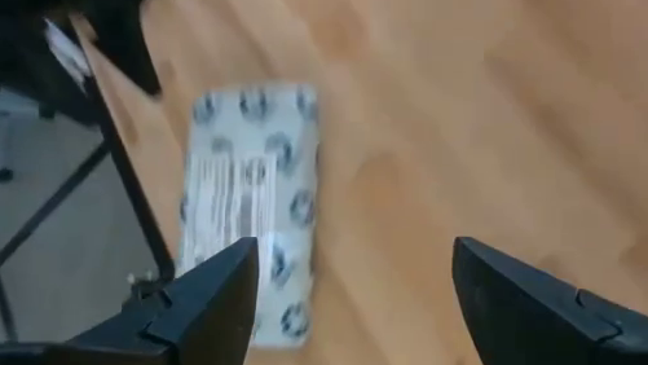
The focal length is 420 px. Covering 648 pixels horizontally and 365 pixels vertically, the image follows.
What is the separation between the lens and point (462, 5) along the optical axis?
0.329 m

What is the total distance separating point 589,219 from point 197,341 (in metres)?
0.279

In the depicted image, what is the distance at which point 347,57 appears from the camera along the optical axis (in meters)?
0.367

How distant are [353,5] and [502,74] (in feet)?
0.476

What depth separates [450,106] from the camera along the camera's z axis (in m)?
0.320

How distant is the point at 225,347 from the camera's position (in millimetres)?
79

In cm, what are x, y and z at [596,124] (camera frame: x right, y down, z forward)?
(18.0, -3.8, 27.5)

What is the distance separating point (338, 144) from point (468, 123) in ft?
0.348

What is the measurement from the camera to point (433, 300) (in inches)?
11.94

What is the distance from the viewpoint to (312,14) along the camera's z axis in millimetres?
391

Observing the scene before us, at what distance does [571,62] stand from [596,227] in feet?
0.372

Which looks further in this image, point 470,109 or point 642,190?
point 470,109

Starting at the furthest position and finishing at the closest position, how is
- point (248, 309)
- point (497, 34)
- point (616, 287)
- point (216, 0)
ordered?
point (216, 0) → point (497, 34) → point (616, 287) → point (248, 309)

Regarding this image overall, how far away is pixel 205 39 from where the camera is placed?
44.7 cm

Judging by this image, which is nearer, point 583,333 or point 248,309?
point 583,333

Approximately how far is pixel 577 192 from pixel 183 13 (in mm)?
423

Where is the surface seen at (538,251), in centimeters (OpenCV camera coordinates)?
(14.4, 4.6, 27.9)

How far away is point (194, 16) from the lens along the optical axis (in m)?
0.460

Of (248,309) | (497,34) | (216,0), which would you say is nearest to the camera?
(248,309)

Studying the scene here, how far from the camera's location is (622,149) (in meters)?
0.266

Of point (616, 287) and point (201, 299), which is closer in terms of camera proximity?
point (201, 299)

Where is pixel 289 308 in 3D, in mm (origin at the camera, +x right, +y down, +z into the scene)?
(-25, 92, 306)
